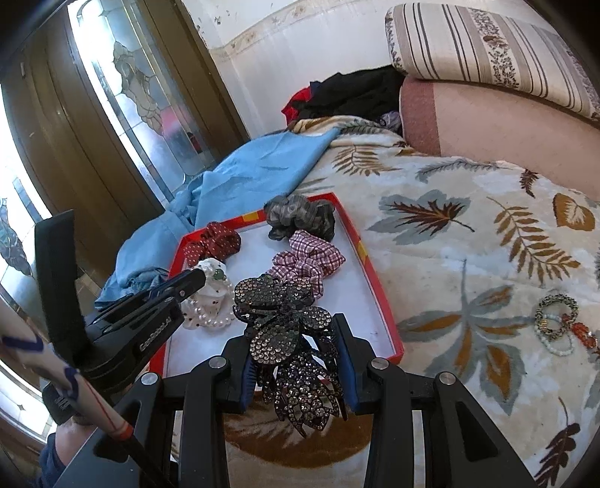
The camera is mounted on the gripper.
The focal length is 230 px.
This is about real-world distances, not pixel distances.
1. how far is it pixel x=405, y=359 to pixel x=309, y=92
88.5 cm or so.
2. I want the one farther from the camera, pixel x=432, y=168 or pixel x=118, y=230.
pixel x=118, y=230
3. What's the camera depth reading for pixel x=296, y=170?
Depth: 48.0 cm.
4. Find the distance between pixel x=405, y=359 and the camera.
17.6 cm.
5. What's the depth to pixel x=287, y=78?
Looks like 80.2 cm.
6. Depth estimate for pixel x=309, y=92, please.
Roughly 69.9 cm from the viewpoint.
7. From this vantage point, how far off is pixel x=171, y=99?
Maybe 75.2 cm.
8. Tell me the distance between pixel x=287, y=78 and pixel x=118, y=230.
They're about 98.8 cm apart.
